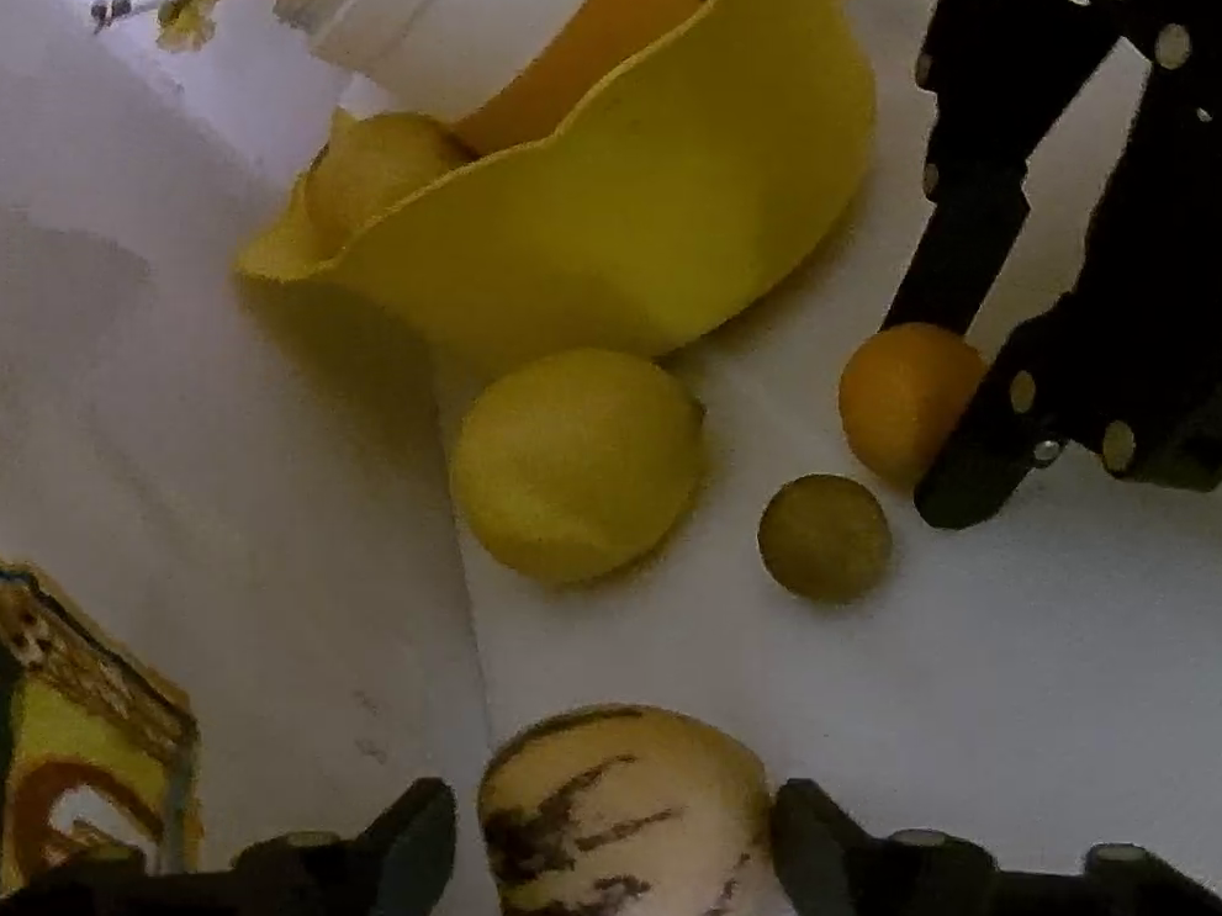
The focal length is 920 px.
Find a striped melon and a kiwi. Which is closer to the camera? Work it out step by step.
Striped melon: at (625, 821), depth ≈ 14.0 cm
Kiwi: at (824, 531), depth ≈ 17.8 cm
Compare the depths: 14.0 < 17.8
Closer: striped melon
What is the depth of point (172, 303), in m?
0.211
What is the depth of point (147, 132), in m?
0.246
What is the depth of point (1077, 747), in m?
0.143
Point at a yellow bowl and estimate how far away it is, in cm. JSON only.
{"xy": [708, 164], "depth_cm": 19.8}
